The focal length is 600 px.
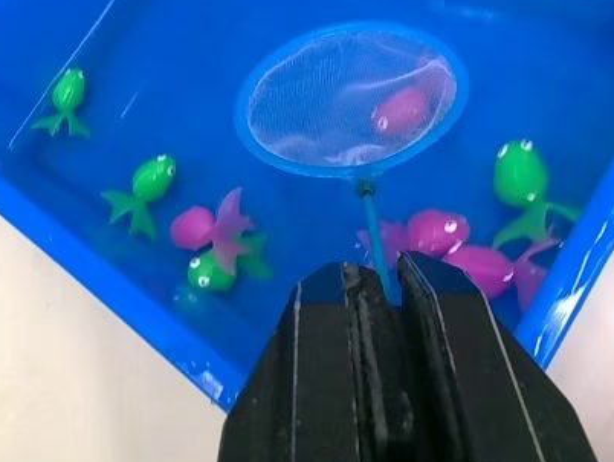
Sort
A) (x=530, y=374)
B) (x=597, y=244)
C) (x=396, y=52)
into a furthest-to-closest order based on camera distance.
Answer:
1. (x=396, y=52)
2. (x=597, y=244)
3. (x=530, y=374)

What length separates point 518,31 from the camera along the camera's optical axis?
220 mm

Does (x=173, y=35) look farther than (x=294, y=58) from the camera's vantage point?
Yes

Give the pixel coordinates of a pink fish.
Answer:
(399,109)

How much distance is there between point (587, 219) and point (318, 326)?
0.317 feet

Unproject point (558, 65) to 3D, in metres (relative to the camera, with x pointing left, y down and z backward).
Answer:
(-0.090, -0.060, -0.209)

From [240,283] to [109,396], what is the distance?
0.284 ft

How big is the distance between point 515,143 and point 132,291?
0.13 metres

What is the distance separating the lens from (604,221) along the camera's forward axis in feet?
0.45

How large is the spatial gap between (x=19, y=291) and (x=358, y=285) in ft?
0.93

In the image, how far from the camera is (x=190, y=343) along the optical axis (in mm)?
162

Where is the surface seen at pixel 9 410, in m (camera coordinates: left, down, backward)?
(0.142, 0.086, -0.297)

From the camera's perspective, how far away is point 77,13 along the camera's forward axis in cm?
31.2

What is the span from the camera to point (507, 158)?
0.20m

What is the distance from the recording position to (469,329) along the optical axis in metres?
0.07

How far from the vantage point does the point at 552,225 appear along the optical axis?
0.640ft

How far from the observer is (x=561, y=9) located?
215 millimetres

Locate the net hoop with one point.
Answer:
(352,95)

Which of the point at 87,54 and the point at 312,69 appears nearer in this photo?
the point at 312,69
